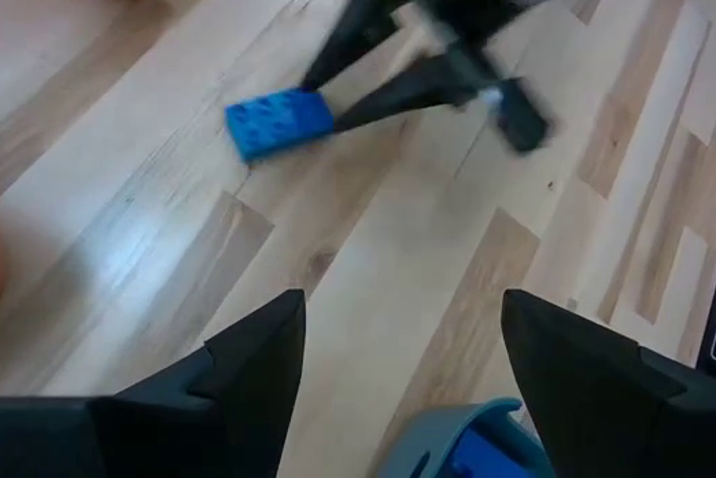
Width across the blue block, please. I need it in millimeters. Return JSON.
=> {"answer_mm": 36}
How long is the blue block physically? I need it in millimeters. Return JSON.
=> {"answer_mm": 65}
